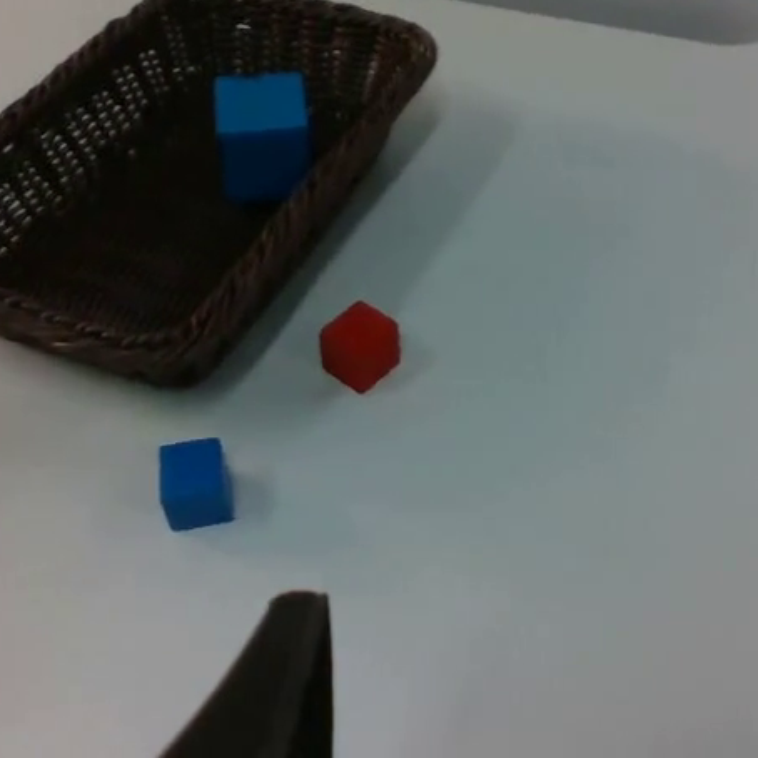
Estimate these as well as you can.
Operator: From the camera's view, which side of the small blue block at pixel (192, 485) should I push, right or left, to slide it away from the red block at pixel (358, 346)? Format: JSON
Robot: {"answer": "right"}
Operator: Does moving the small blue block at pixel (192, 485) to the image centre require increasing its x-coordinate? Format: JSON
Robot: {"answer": "yes"}
